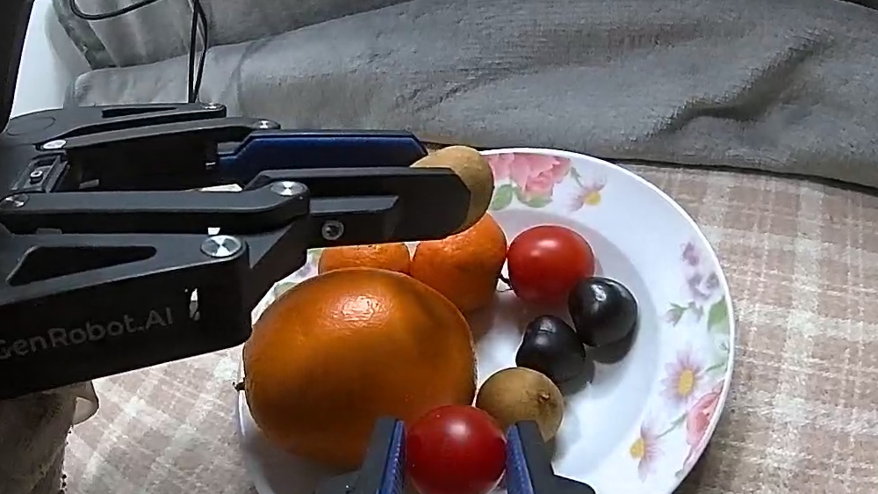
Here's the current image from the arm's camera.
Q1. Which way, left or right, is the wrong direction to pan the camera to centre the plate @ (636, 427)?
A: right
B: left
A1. B

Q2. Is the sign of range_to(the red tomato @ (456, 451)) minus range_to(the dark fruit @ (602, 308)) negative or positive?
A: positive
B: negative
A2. B

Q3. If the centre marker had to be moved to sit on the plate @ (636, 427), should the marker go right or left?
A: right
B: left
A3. A

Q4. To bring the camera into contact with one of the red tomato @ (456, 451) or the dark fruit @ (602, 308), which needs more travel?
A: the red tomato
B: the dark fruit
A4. B

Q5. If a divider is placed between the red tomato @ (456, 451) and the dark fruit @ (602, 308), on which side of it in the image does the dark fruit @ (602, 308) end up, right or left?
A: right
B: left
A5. A

